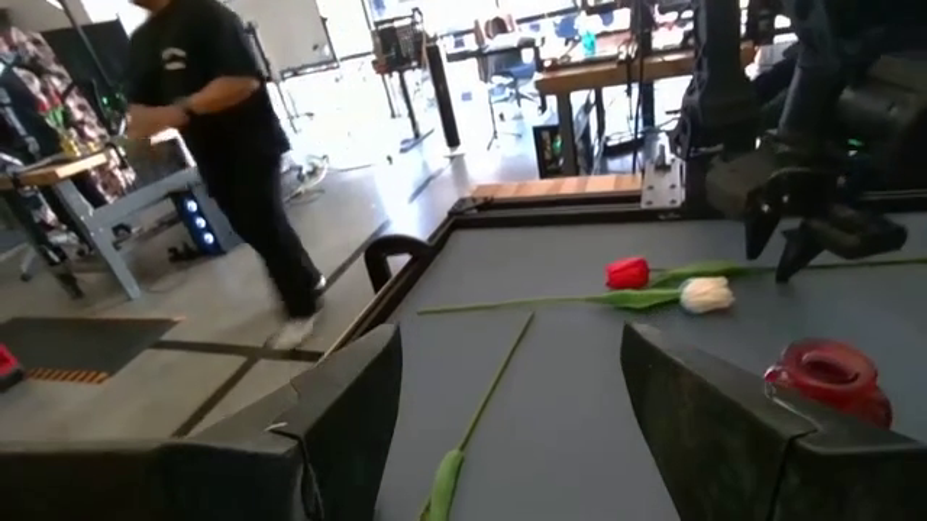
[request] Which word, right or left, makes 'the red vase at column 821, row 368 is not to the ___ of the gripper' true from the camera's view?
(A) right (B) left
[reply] (B) left
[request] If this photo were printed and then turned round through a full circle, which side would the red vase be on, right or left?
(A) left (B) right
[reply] (B) right
